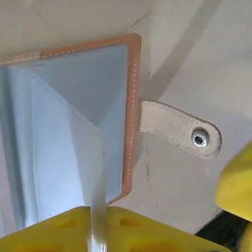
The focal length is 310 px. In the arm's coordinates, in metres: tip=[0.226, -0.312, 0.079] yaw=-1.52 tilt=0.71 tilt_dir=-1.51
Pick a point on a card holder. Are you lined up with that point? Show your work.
Card holder: at (132, 121)
Spot straight below the gripper: (17, 152)
Gap right in the picture ≈ 0.073 m
Gap up in the picture ≈ -0.014 m (measured parallel to the ground, though from here the point appears above the landing spot)
Picture right, in the arm's axes = (cos(yaw), sin(yaw)) = (cos(-1.52), sin(-1.52)) = (0.051, -0.999)
Picture up, in the arm's axes = (-sin(yaw), cos(yaw)) = (0.999, 0.051)
Move = gap right × picture right + gap up × picture up = 0.073 × (0.051, -0.999) + (-0.014) × (0.999, 0.051) = (-0.010, -0.074) m
Target = tip + move = (0.226, -0.312) + (-0.010, -0.074) = (0.216, -0.386) m
Distance to move = √((-0.010)² + (-0.074)²) = 0.075 m
Lined up (within 0.02 m)? 0.075 ≥ 0.02, so no
